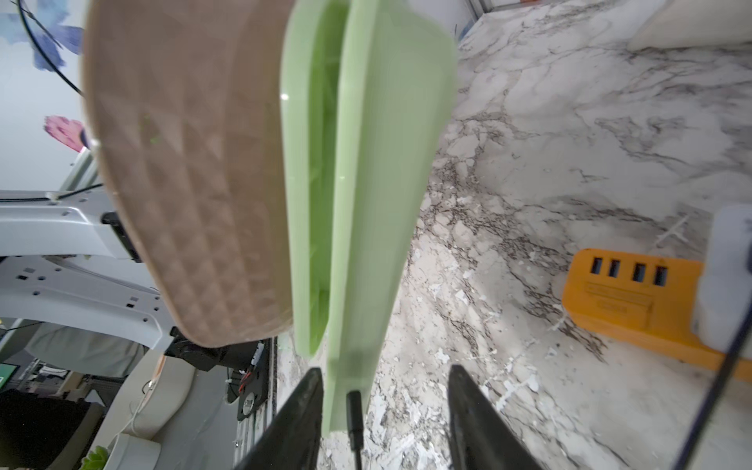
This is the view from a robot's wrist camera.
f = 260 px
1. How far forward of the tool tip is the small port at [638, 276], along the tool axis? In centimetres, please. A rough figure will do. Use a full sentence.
The small port at [638, 276] lies ahead of the gripper tips, along the gripper axis, by 8 cm.
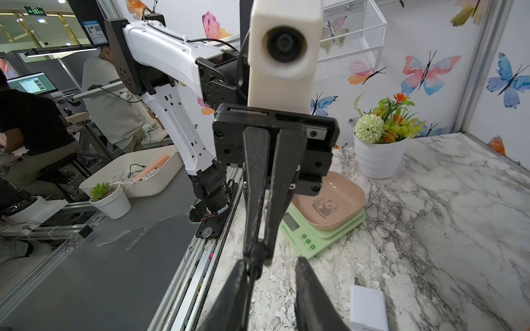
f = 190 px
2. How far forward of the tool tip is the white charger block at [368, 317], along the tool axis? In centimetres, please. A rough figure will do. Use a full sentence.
The white charger block at [368, 317] lies ahead of the gripper tips, along the gripper axis, by 9 cm.
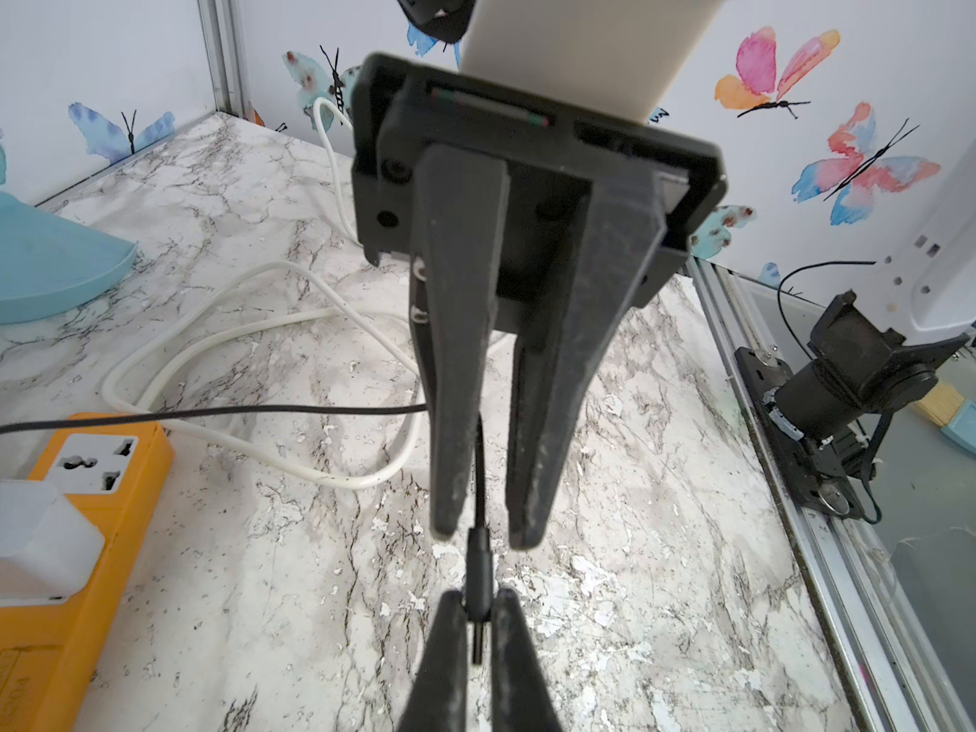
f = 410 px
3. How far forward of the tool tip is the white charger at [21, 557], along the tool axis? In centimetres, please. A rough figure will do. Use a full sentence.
The white charger at [21, 557] lies ahead of the gripper tips, along the gripper axis, by 5 cm.
